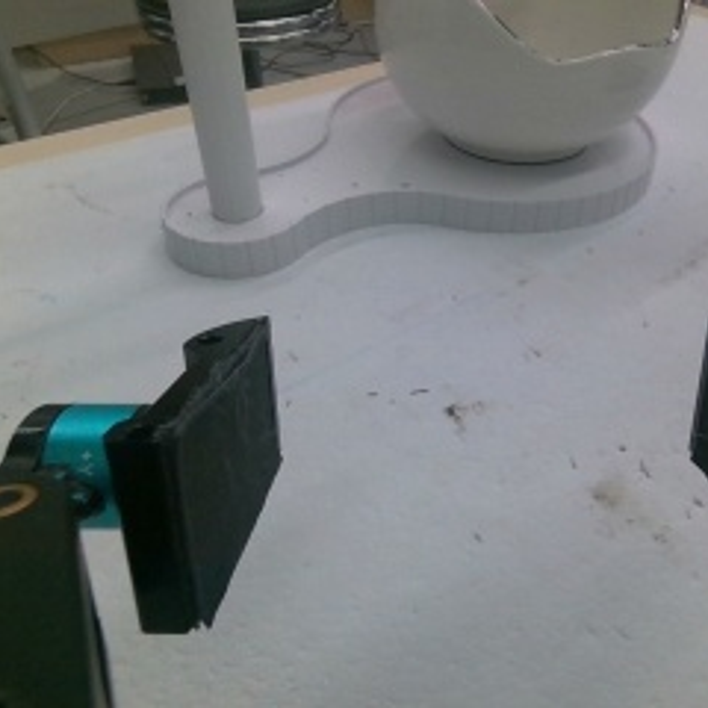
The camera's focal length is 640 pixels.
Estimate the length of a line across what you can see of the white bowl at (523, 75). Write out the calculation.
True span ≈ 11.5 cm
Opposite edges: (393, 81), (662, 81)
Span in pixels = 662 - 393 = 269 px
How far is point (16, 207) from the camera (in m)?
0.278
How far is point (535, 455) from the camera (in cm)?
19.0
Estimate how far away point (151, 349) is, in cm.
21.6
